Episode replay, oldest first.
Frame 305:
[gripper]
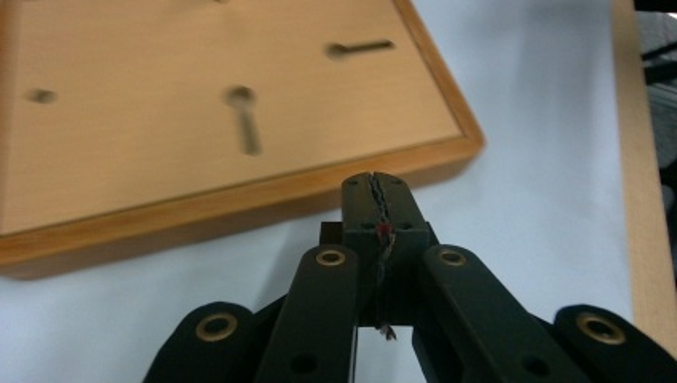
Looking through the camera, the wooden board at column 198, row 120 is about 12.6 centimeters away.
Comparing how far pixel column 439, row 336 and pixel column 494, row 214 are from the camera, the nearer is pixel column 439, row 336.
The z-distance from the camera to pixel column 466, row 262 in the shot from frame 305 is 6.8 centimeters.
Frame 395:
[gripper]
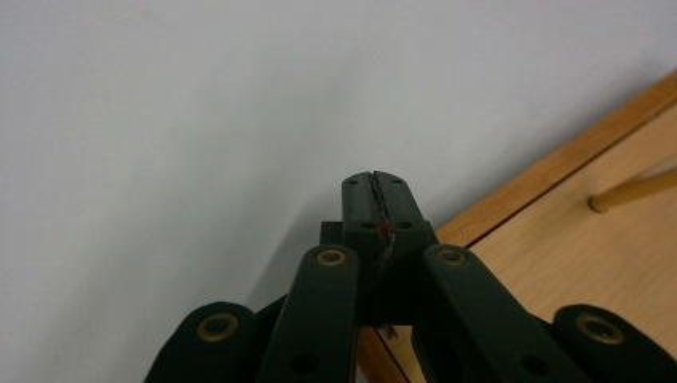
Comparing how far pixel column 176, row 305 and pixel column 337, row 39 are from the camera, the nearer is pixel column 176, row 305.
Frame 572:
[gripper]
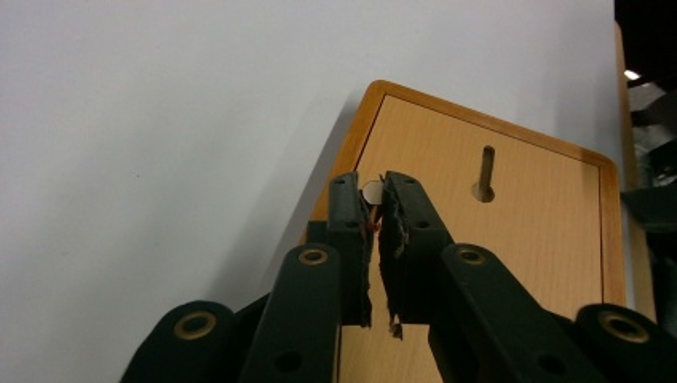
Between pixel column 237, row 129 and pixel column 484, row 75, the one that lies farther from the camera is pixel column 484, row 75.
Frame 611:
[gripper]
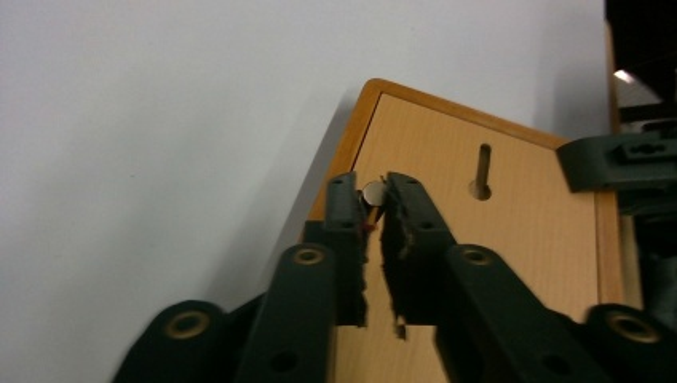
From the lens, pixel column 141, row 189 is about 13.8 centimeters away.
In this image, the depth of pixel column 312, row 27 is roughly 19.8 centimeters.
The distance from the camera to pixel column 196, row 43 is 17.3 centimeters.
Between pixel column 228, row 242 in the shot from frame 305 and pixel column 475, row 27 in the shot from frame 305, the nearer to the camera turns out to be pixel column 228, row 242 in the shot from frame 305.
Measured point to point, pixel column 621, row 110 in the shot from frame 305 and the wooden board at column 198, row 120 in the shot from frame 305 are 21.4 centimeters apart.
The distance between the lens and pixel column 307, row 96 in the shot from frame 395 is 14.4 centimeters.
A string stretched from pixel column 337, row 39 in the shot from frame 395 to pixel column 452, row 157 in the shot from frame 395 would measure 7.3 centimeters.
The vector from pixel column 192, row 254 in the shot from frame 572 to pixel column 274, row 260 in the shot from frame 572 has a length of 3.1 centimeters.
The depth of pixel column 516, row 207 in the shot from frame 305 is 14.4 centimeters.
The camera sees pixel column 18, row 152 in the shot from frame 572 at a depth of 13.5 centimeters.
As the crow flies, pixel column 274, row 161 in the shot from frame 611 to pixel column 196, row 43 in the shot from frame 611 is 7.5 centimeters.
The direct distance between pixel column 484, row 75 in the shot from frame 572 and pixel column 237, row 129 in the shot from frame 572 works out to 15.8 centimeters.
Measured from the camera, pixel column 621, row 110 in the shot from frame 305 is 18.7 centimeters away.
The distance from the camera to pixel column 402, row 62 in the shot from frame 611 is 20.6 centimeters.
